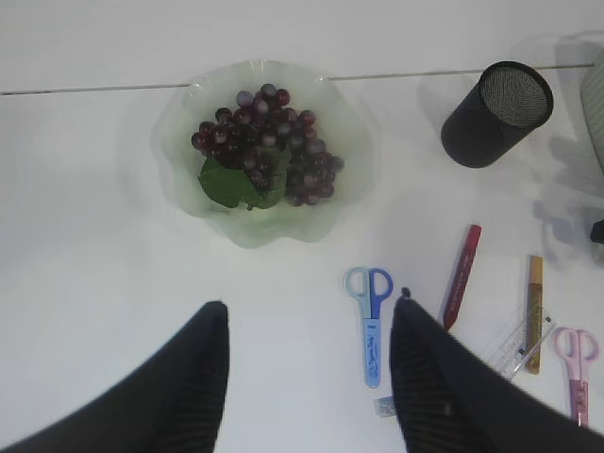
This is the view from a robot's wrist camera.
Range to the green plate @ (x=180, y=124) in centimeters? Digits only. 49.0
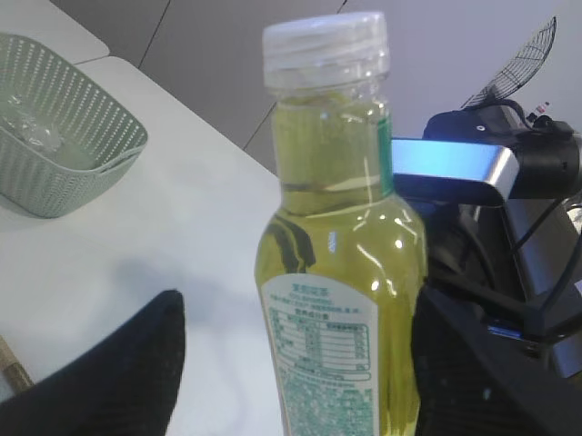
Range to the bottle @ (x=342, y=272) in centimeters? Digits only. 12.4
